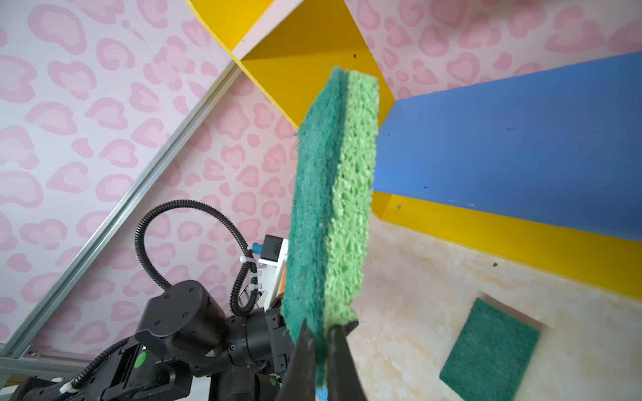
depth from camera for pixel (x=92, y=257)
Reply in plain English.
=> The picture puts pixel (x=92, y=257) at a depth of 47.7cm.
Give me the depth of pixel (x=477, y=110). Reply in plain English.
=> Measured from the camera, pixel (x=477, y=110) is 32.7cm away.
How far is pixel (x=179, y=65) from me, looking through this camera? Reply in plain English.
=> The depth of pixel (x=179, y=65) is 50.3cm.
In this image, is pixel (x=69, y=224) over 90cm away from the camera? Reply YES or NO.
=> NO
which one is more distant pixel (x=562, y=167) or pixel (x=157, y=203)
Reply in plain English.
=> Checking pixel (x=562, y=167) against pixel (x=157, y=203), the farther from the camera turns out to be pixel (x=157, y=203).
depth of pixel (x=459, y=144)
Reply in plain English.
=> Along the camera's viewing axis, pixel (x=459, y=144) is 31.8cm out.
